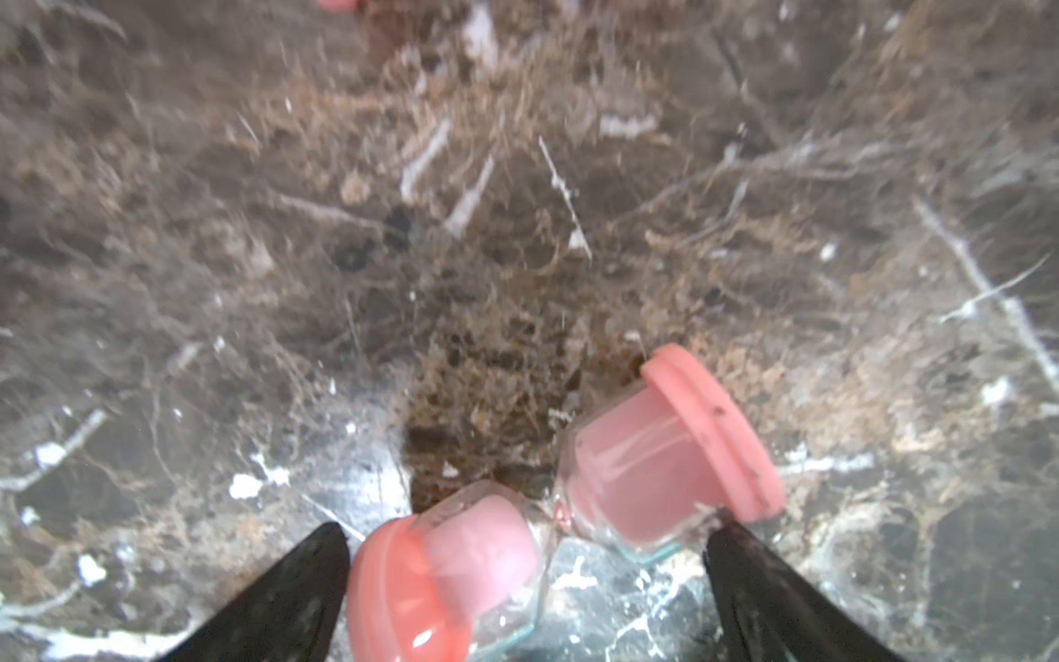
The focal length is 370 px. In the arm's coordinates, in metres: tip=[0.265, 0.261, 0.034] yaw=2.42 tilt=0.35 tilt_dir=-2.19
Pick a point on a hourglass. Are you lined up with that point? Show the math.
Hourglass: pixel (663, 460)
Spot straight below the gripper: (532, 487)
Error right in the image: about 0.030 m
Error up in the image: about 0.025 m
Image right, in the arm's axes = (cos(yaw), sin(yaw)) = (cos(2.42), sin(2.42)) = (-0.751, 0.661)
Image up, in the arm's axes = (-sin(yaw), cos(yaw)) = (-0.661, -0.751)
Move = error right * image right + error up * image up = 0.030 * (-0.751, 0.661) + 0.025 * (-0.661, -0.751) = (-0.039, 0.001) m
Goal = tip + move = (0.265, 0.261) + (-0.039, 0.001) = (0.226, 0.262) m
Distance to move = sqrt((-0.039)^2 + 0.001^2) = 0.039 m
Lined up (within 0.02 m)? 0.039 >= 0.02, so no
